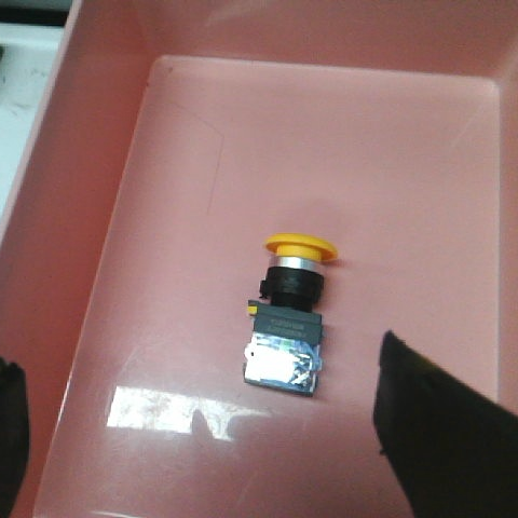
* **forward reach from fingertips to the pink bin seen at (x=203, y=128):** 24.2 centimetres
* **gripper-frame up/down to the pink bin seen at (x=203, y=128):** up 2.3 centimetres
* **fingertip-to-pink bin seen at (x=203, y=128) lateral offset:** right 0.6 centimetres
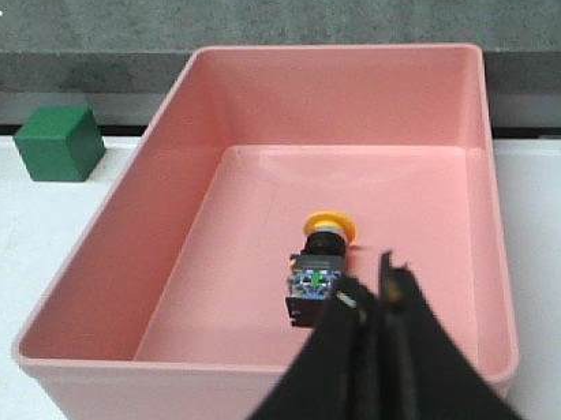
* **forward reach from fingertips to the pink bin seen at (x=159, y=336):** 27.4 centimetres
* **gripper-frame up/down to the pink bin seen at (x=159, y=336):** down 20.6 centimetres
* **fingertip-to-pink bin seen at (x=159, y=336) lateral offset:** left 14.0 centimetres
